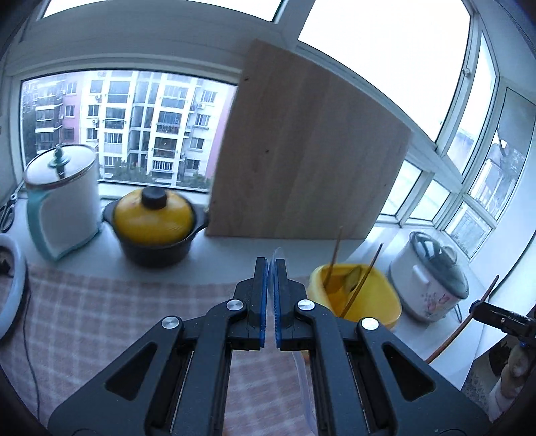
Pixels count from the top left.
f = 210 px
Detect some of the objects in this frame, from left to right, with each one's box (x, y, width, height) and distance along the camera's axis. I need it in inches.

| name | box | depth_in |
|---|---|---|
| yellow lidded black pot | [103, 186, 105, 81] | 11.2 |
| wooden board | [206, 41, 205, 198] | 16.5 |
| yellow plastic container | [307, 264, 95, 65] | 11.1 |
| white rice cooker | [389, 232, 80, 90] | 14.1 |

